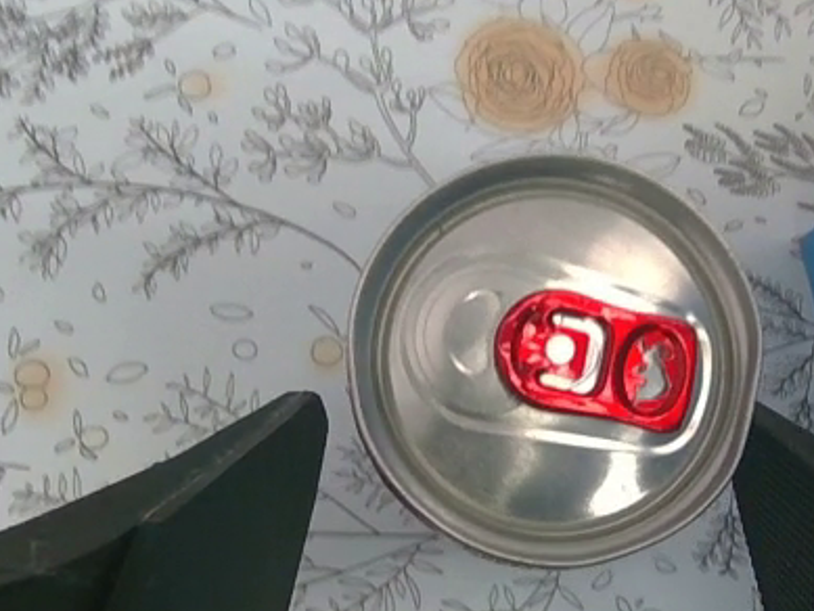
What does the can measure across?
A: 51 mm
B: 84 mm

A

